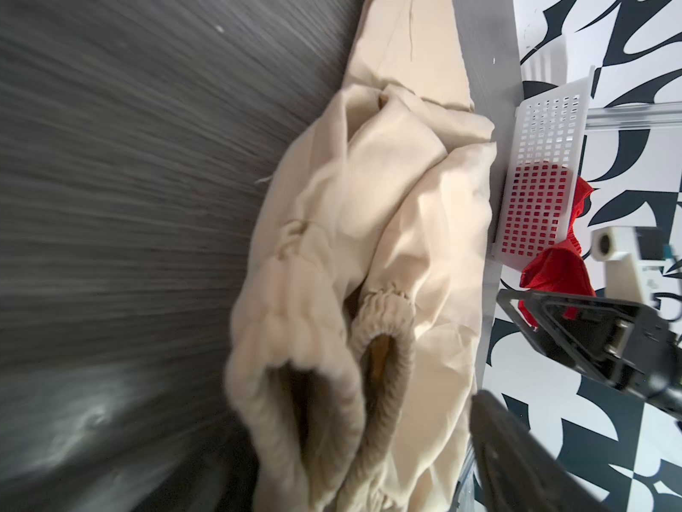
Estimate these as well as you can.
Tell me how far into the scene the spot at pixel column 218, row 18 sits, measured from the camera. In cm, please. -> 8.6
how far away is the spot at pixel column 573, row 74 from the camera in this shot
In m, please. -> 0.512
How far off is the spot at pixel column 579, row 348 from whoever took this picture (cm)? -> 24.0
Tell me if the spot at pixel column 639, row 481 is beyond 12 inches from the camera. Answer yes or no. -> yes
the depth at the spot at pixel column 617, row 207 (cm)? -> 58.4
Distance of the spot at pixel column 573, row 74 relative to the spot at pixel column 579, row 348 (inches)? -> 21.5
